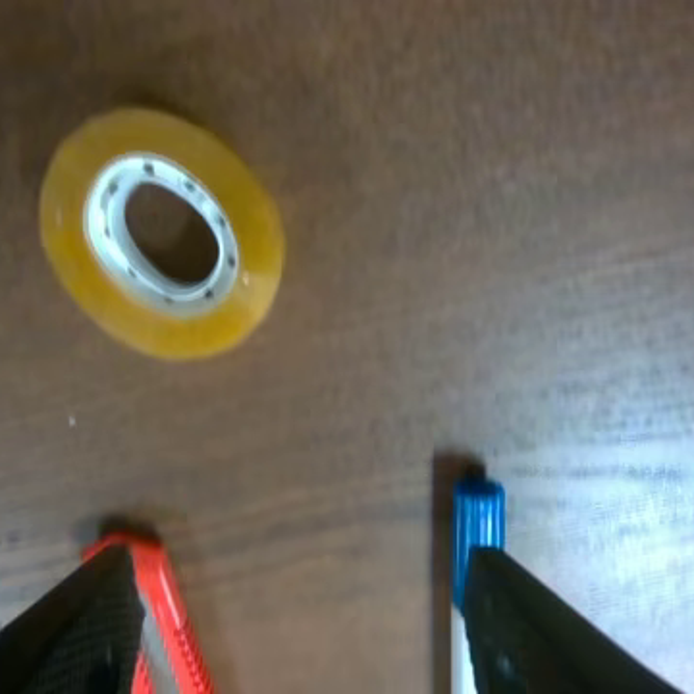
Teleop check — nudging the hand 5 inches forward, would it still be short of the blue-and-white pen?
=> No.
Give me the side offset to the blue-and-white pen, measured from the fingertips. Answer in inches. Roughly is fine. Say it as you would aloud.
=> Right two inches.
